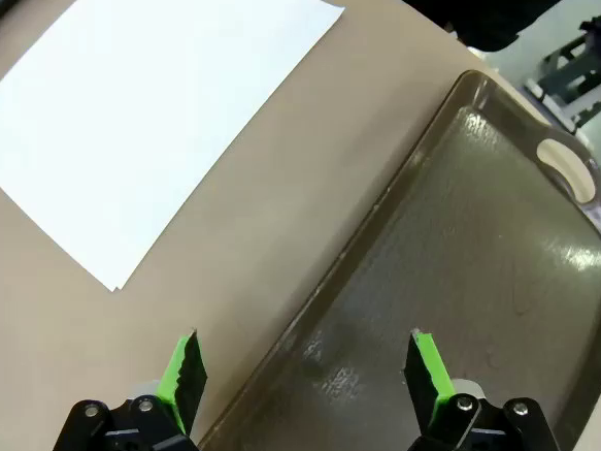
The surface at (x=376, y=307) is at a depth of 250mm.
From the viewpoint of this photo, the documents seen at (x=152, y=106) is 261mm away.
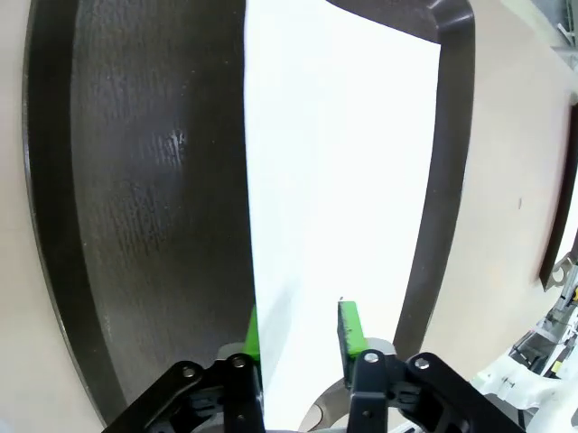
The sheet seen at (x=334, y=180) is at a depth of 211mm.
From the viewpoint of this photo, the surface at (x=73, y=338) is 151mm away.
